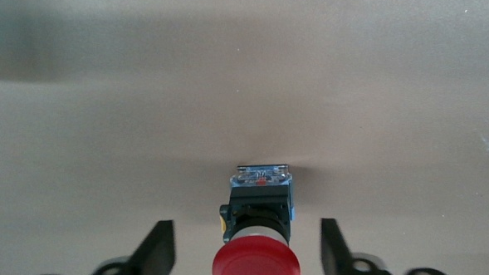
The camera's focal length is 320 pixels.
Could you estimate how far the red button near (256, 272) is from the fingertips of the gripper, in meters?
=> Around 0.027m
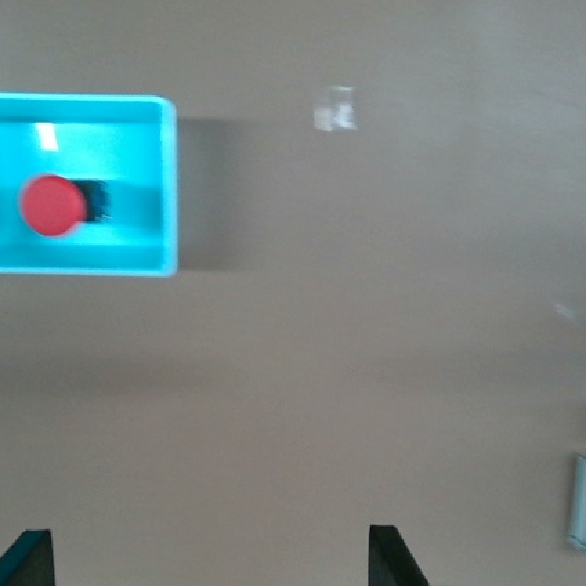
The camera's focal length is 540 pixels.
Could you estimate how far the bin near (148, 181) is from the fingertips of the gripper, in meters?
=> Around 0.304m
